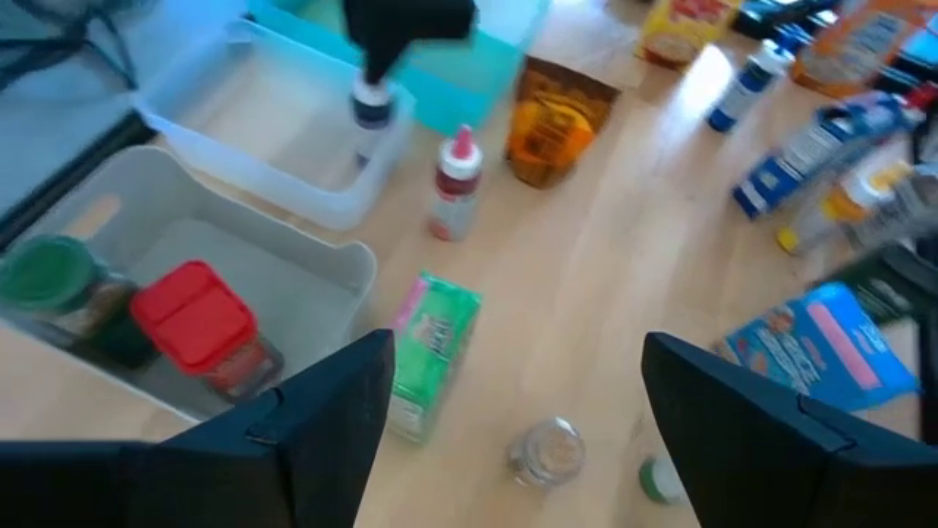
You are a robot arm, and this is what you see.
aim check on the red-capped bottle, tolerance 1cm
No.
Where does the green-lidded jar at (x=60, y=286) sit laterally compared with the fingertips?
Left by 22.3cm.
distance from camera to the green-lidded jar at (x=60, y=286)?
24.1cm.
